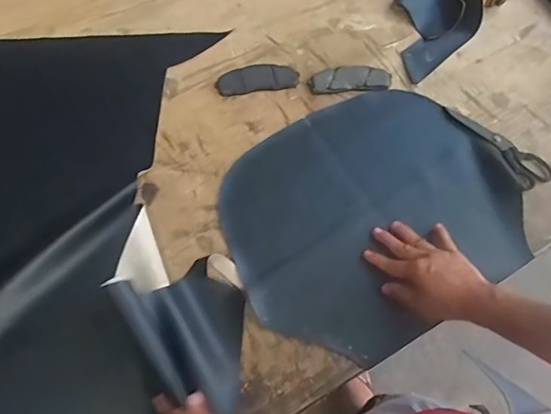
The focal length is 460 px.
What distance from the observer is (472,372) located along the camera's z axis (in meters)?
1.431

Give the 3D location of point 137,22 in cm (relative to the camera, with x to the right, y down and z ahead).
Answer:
(-27.3, -36.5, 88.9)

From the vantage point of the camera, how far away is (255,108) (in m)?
0.791

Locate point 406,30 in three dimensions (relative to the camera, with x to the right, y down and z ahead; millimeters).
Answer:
(256, -345, 883)

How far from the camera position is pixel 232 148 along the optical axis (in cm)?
75.0

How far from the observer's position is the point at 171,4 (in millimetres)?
901

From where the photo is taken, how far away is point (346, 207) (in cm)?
71.6

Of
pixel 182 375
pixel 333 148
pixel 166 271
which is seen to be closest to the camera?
pixel 182 375

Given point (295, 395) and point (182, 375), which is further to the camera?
point (295, 395)

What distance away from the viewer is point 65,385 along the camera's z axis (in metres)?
0.583

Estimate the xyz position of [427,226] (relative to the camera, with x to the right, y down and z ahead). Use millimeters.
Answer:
(232, 30, 699)

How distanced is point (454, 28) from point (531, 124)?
231 millimetres

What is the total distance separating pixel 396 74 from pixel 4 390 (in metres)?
0.776

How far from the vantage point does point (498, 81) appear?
2.678 feet

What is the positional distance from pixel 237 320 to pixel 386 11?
0.665m

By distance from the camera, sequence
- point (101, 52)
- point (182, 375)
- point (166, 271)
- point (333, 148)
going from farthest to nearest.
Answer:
point (101, 52) → point (333, 148) → point (166, 271) → point (182, 375)

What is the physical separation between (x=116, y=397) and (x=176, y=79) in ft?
1.737

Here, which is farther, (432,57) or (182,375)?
(432,57)

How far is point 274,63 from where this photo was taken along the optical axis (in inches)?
33.24

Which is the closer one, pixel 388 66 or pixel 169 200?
pixel 169 200

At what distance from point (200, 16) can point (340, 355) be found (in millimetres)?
678

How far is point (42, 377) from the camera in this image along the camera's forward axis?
580 millimetres

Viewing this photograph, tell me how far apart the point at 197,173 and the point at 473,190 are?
1.440 feet
